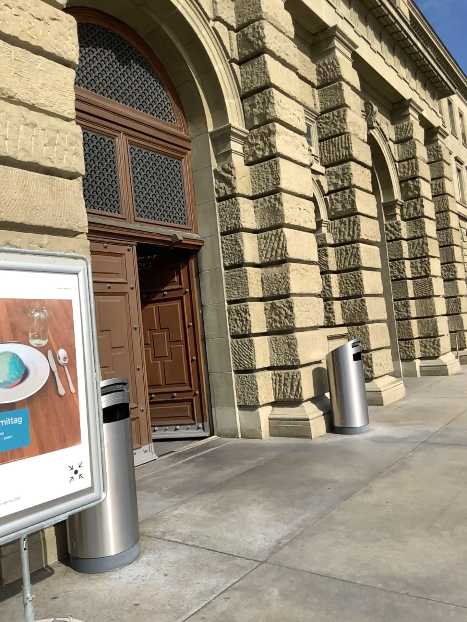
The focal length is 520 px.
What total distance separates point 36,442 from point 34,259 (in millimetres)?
951

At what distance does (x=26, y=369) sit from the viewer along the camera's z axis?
2.60 metres

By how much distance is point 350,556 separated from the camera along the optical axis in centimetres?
335

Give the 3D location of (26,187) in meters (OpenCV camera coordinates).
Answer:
(-1.62, -0.92, 4.05)

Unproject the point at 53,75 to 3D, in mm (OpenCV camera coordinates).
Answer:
(-1530, -1959, 4414)

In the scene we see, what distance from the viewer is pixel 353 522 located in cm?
383

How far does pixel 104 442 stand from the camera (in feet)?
9.72

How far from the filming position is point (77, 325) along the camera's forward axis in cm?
288

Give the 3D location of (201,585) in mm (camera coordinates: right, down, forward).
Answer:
(-182, 1677, 3074)

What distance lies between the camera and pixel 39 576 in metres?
3.34

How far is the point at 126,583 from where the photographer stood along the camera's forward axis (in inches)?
124

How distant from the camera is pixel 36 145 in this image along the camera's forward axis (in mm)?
4160

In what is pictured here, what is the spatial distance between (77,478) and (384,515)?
233 centimetres

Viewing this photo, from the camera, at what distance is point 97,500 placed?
2.93 metres
